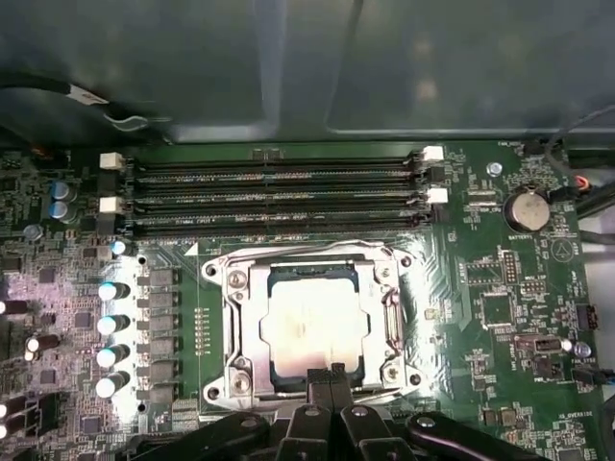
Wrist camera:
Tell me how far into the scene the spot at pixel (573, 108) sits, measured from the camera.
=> Depth: 17.3 cm.
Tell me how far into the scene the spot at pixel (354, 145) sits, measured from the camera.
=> Depth: 19.3 cm.
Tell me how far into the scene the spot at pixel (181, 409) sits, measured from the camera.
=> Depth: 17.1 cm.
